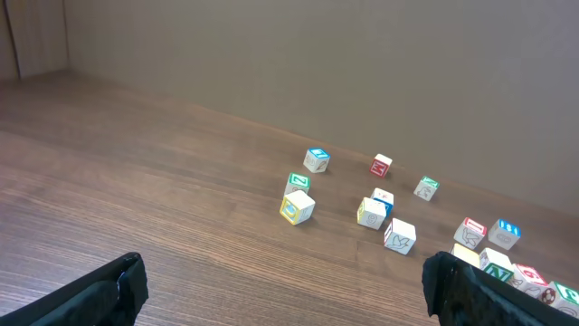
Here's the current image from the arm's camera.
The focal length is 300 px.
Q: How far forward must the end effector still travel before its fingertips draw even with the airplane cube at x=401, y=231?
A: That'd be 22.9 cm.
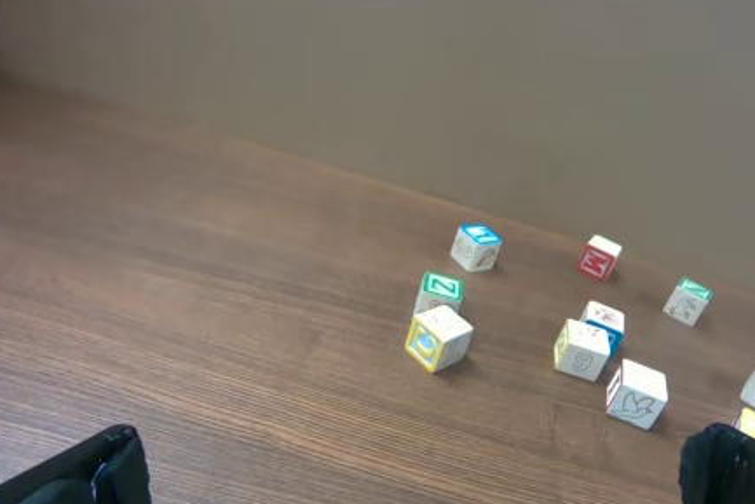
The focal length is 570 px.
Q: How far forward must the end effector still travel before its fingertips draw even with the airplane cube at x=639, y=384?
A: That'd be 22.8 cm.
